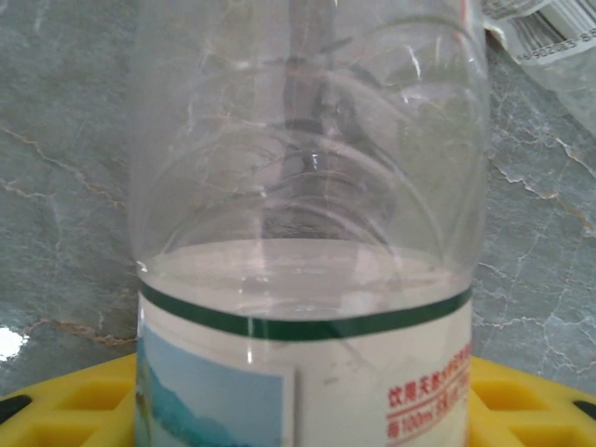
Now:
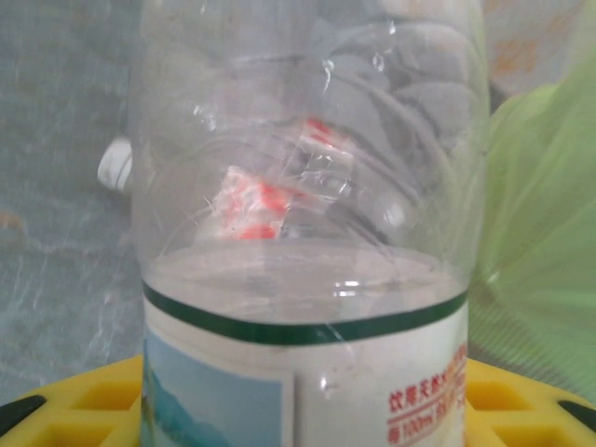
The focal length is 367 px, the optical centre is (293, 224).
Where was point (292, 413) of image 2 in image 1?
moved
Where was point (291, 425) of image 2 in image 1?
moved
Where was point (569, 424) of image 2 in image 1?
on the gripper
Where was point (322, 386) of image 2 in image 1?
moved
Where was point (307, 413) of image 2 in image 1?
moved
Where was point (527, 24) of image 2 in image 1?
out of view
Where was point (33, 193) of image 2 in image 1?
out of view
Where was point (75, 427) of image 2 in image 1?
on the gripper
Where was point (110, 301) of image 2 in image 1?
[215, 57]
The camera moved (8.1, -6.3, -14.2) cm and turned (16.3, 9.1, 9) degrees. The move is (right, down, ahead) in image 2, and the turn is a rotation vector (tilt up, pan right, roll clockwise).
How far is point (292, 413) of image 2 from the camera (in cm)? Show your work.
Match in image 1: it moved, so can't triangulate
Depth by eye ≈ 3.5 cm
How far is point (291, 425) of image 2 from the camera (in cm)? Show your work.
Match in image 1: it moved, so can't triangulate
Depth by eye ≈ 3.5 cm
